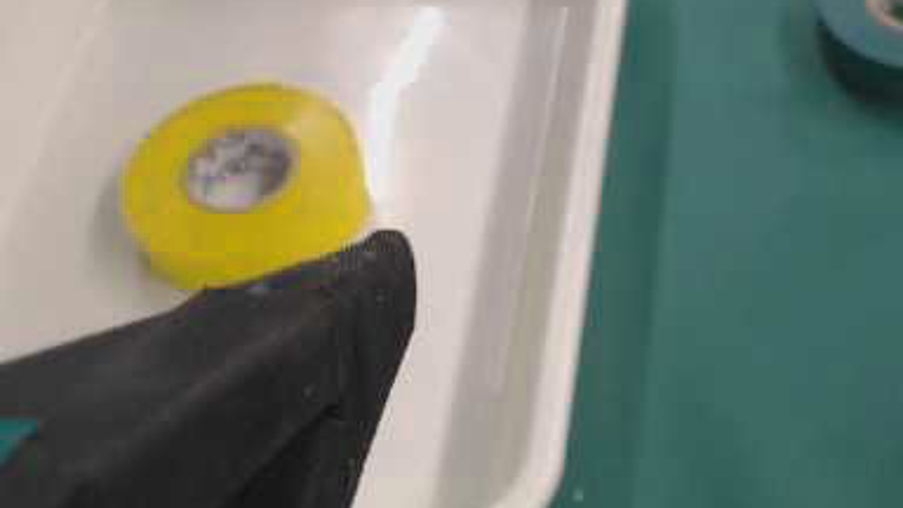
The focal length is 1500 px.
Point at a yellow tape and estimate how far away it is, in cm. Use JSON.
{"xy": [245, 184], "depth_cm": 48.1}
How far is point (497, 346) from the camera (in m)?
0.461
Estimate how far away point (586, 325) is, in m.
0.465
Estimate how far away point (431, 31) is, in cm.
55.2
